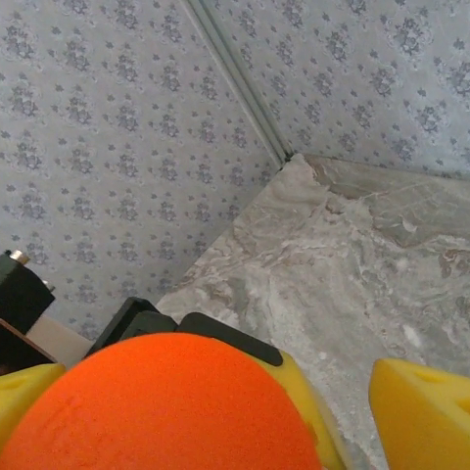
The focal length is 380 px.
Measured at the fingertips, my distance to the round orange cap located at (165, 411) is 41mm.
